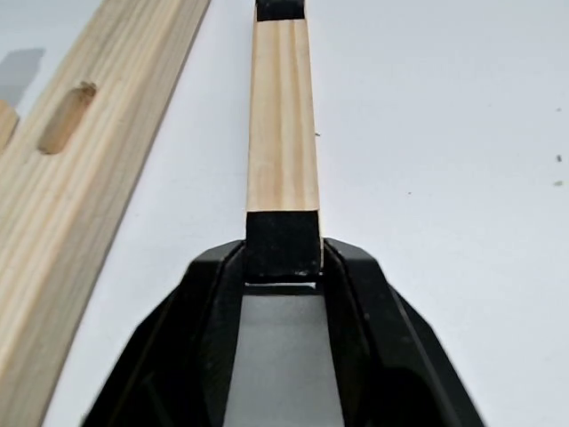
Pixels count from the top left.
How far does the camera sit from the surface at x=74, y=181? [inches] 4.0 inches
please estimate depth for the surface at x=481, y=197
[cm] 11.5 centimetres
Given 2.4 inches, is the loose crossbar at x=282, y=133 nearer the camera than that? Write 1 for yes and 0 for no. 0
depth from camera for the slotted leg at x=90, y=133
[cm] 11.2 centimetres
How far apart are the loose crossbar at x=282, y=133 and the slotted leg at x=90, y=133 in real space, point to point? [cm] 7.9 centimetres
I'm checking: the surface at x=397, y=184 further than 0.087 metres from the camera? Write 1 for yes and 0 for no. 1
